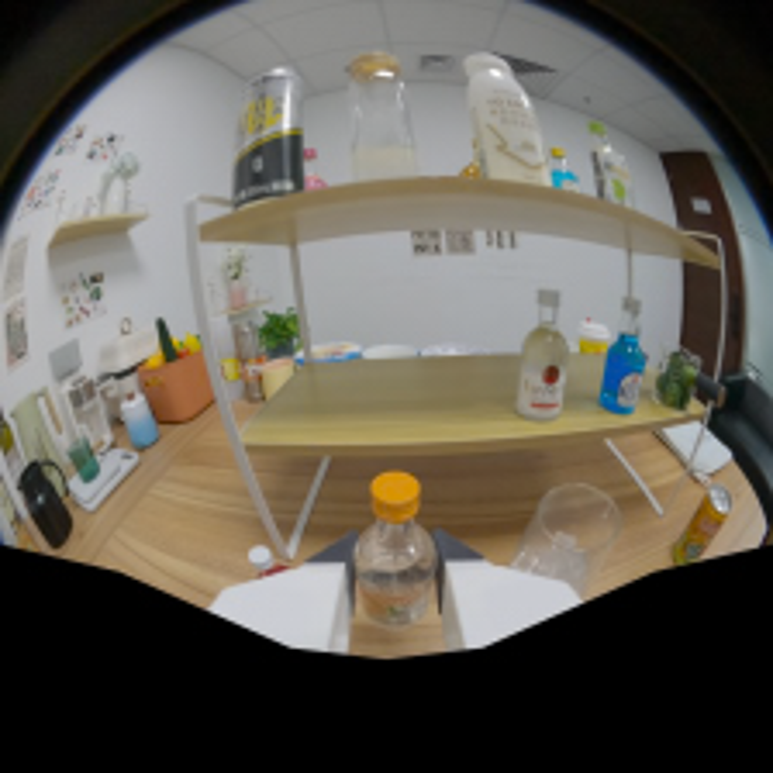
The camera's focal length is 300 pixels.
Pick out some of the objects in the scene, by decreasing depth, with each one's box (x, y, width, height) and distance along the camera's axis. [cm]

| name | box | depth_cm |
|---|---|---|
| orange storage box | [138, 352, 76, 72] | 56.1 |
| two-tier wooden shelf | [186, 176, 535, 380] | 26.2 |
| white bottle | [514, 290, 55, 131] | 19.0 |
| blue liquor bottle | [600, 297, 45, 117] | 18.9 |
| clear plastic cup | [511, 483, 110, 114] | 17.9 |

